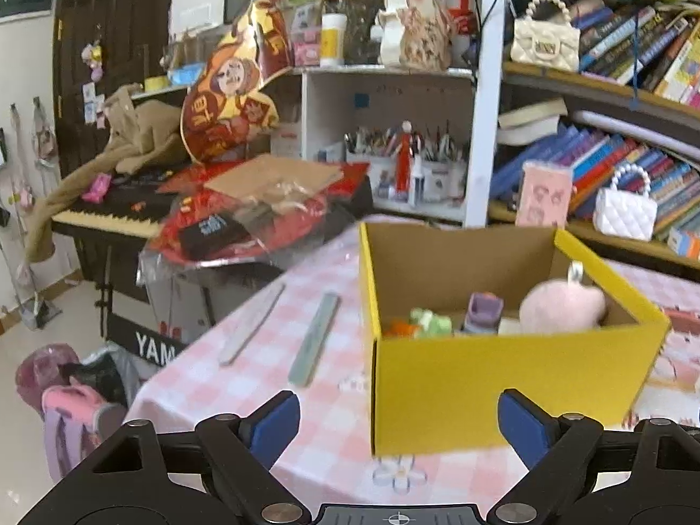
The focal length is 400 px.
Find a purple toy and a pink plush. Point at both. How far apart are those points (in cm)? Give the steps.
Purple toy: at (483, 308), depth ≈ 42.5 cm
Pink plush: at (562, 308), depth ≈ 33.0 cm
Gap across the image ≈ 5.2 cm
Depth gap = 42.5 - 33.0 = 9.5 cm
Straight-line distance = √(gap across the image² + depth gap²) = √(5.2² + 9.5²) = 10.8 cm
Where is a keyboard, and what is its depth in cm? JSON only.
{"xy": [110, 221], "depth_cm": 72.2}
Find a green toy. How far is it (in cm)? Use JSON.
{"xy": [431, 322], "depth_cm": 39.1}
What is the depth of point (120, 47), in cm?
113.8
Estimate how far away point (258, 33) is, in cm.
71.3
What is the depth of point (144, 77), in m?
1.17
